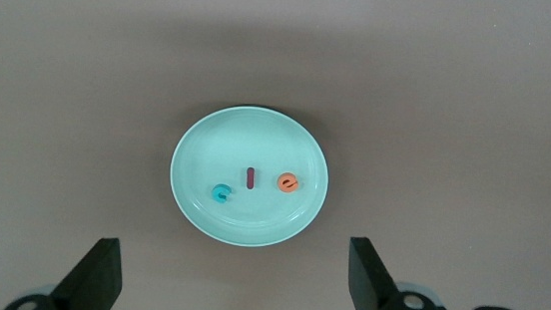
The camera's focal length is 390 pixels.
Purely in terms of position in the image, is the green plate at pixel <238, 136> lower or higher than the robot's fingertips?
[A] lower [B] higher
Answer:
[B] higher
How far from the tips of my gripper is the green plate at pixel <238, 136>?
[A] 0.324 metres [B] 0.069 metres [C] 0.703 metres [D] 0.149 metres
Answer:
[A] 0.324 metres
